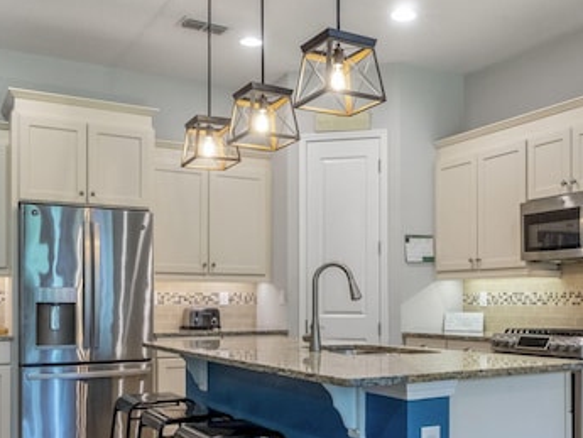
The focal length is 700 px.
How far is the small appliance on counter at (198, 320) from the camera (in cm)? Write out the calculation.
Edge pixels: (181, 318), (220, 318)
Actual size: about 31.5 cm
Apparent size = 220 - 181 = 39 px
Depth = focal length * actual size / apparent size = 700 * 31.5 / 39 = 565.4 cm
